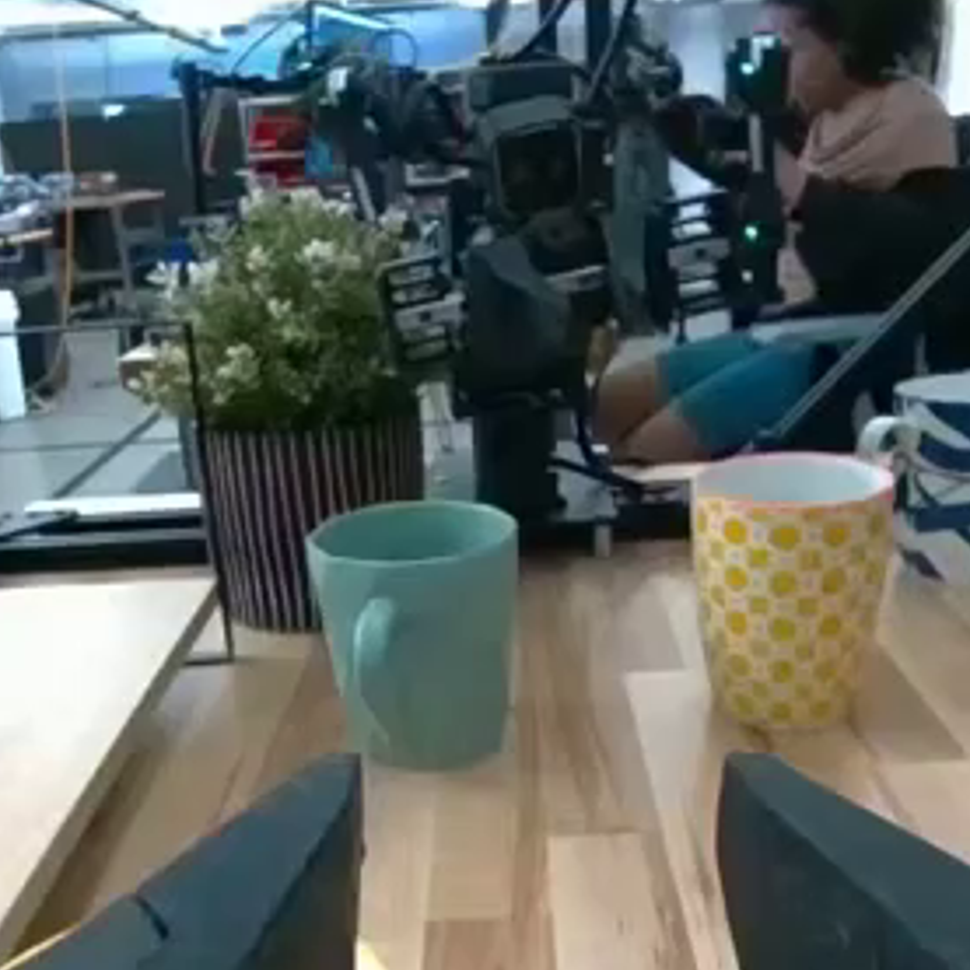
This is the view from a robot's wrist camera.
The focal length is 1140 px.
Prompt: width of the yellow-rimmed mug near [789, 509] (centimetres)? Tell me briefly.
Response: Probably around 7.5 centimetres.

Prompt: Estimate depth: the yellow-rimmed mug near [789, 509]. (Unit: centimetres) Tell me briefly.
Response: Around 45.8 centimetres.

